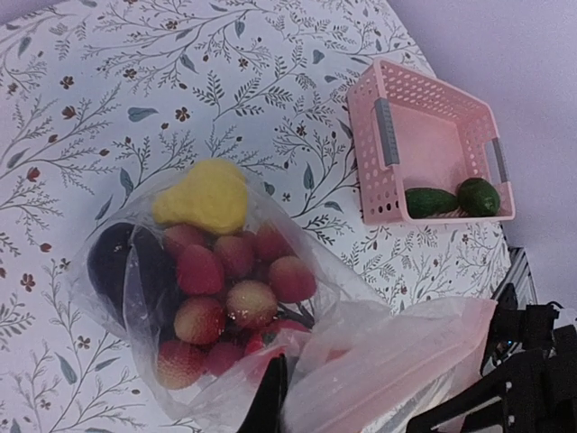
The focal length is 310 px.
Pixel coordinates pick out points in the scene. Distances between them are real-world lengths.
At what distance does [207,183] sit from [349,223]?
7.43 inches

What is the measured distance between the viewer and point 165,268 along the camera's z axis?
22.0cm

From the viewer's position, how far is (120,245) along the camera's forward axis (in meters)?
0.219

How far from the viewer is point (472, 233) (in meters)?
0.482

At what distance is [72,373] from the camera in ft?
0.711

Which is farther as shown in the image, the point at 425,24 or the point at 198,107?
the point at 425,24

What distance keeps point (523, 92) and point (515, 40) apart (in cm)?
10.1

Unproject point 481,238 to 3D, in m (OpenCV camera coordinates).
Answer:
(0.367, 0.049, 0.494)

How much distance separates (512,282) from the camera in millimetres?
530

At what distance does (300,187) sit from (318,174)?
0.031 m

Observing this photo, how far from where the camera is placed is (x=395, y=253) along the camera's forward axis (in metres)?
0.394

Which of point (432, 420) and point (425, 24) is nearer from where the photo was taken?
point (432, 420)

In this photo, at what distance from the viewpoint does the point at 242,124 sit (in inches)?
13.16

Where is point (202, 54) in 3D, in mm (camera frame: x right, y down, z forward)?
(-100, -190, 329)

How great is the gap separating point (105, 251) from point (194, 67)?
0.761ft

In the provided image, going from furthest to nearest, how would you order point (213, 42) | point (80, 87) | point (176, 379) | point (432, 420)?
1. point (213, 42)
2. point (80, 87)
3. point (176, 379)
4. point (432, 420)

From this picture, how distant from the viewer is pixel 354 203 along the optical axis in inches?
14.91

